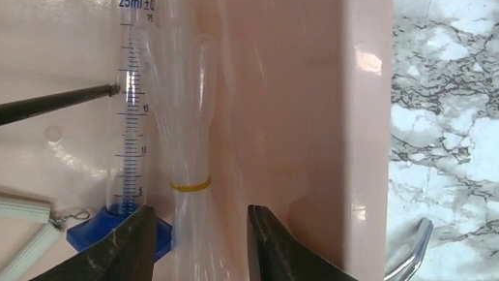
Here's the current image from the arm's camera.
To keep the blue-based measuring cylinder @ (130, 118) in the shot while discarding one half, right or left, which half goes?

Right

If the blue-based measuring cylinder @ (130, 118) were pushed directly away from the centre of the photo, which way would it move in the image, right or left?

Left

